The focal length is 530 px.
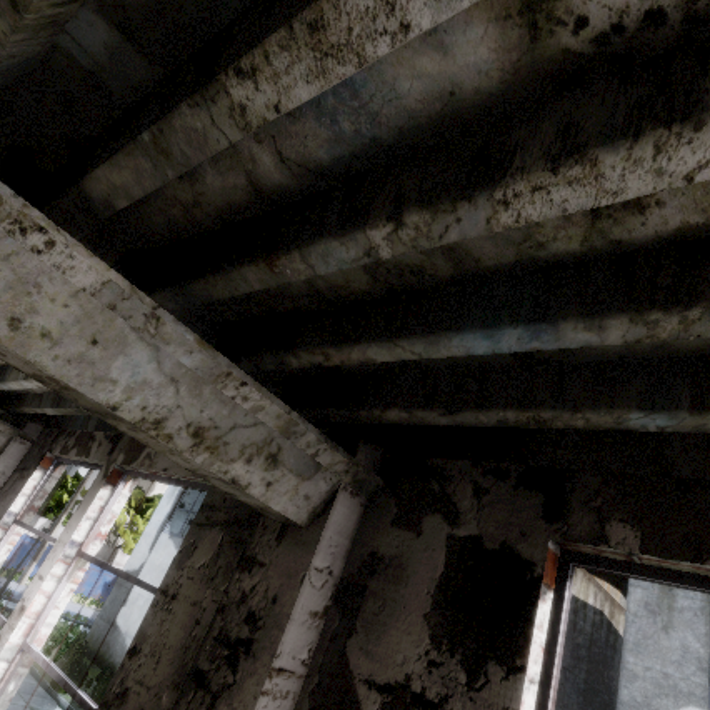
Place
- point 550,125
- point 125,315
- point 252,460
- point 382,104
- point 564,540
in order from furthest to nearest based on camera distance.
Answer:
point 252,460 → point 564,540 → point 125,315 → point 382,104 → point 550,125

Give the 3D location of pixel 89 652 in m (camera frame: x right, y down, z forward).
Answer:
(-10.04, 11.17, 20.47)

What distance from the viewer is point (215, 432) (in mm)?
2402

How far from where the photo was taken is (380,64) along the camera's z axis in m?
1.27

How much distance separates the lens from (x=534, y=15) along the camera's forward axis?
106 centimetres

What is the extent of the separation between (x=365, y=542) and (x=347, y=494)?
10.4 inches

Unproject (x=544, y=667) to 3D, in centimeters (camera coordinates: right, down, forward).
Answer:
(74, 122, 214)

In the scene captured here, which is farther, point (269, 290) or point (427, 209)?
point (269, 290)

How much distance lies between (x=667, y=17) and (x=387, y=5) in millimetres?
528

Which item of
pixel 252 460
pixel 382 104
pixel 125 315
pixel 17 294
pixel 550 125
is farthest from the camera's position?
pixel 252 460

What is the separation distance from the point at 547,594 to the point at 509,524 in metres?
0.31

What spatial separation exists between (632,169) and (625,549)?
158cm

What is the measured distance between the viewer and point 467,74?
3.98 ft

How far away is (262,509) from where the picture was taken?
9.21 ft

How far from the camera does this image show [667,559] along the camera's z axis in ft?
6.56

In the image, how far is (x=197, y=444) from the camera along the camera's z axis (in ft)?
7.77

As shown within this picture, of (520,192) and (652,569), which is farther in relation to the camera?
(652,569)

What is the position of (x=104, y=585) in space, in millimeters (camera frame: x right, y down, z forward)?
(-17953, 16420, 38625)

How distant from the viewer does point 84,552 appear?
190 inches

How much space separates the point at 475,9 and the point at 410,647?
2.38 m

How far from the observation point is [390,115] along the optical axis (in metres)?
1.38

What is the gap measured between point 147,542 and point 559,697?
16.2 meters

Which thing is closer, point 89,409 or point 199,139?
point 199,139
